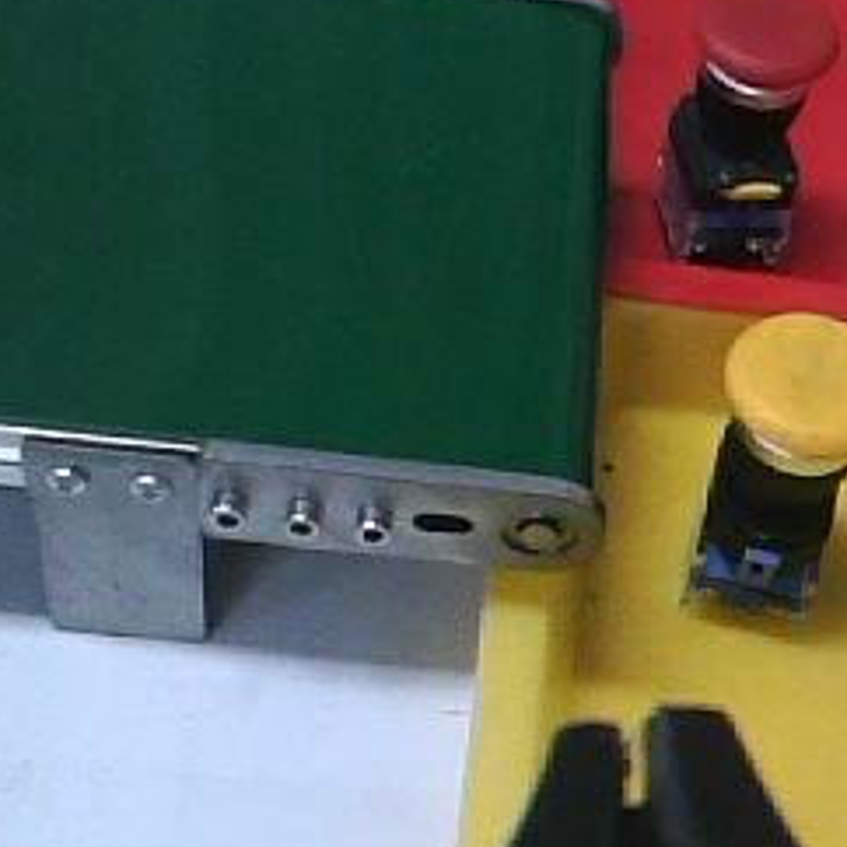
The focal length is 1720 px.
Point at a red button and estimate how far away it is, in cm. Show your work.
Location: (764, 29)
Endpoints: (698, 33), (838, 33)
Span in the image = 838 - 698 = 140 px
True span ≈ 3.5 cm
Depth = focal length · true span / span in the image = 1720 · 3.5 / 140 = 43.0 cm
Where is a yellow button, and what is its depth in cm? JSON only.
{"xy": [810, 379], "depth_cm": 36.2}
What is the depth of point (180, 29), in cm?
40.6
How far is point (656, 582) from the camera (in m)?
0.416
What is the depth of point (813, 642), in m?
0.412
